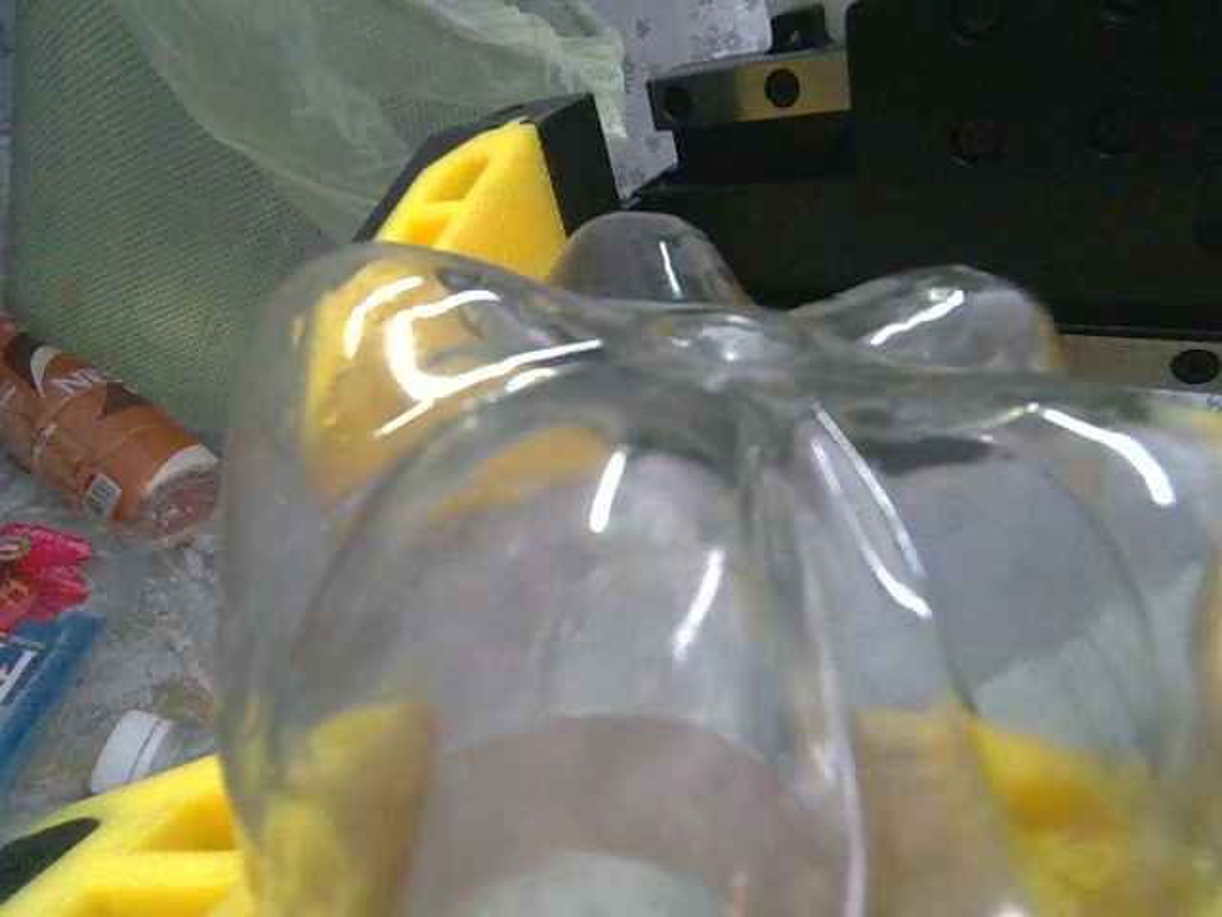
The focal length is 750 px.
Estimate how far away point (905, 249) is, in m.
0.12
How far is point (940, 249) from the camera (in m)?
0.11
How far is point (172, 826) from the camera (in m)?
0.06
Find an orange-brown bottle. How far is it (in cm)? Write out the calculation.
Pixel: (79, 428)
Endpoints: (55, 487), (125, 387)
Size in pixels = sqrt((125 - 55)^2 + (487 - 387)^2) = 122 px
Physical size: about 5.4 cm
Distance = focal length * physical size / size in pixels = 750 * 5.4 / 122 = 33.2 cm
